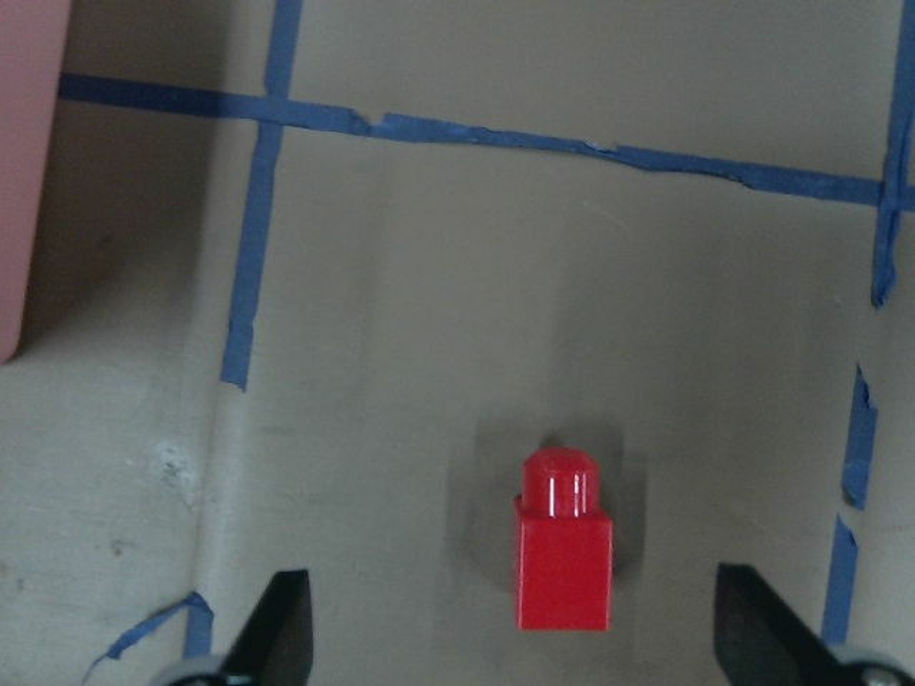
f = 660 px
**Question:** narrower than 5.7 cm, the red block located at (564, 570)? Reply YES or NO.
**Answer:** YES

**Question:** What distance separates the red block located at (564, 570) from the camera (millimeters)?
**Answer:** Around 221 mm

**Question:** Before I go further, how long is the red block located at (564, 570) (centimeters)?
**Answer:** Around 6 cm

